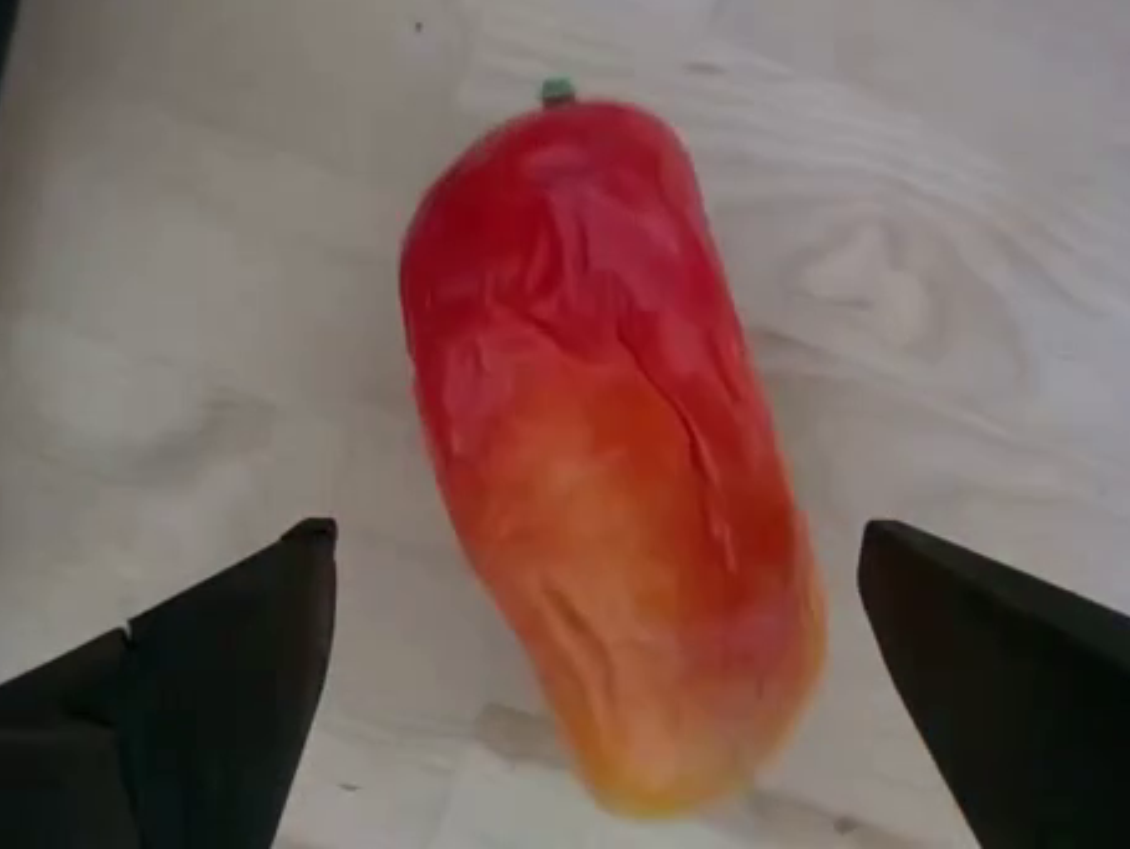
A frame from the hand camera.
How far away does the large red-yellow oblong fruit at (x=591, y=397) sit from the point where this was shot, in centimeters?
11.7 centimeters.
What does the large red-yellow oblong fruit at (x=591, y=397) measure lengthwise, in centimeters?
11.3 centimeters.
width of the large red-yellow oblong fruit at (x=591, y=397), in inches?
2.0 inches.
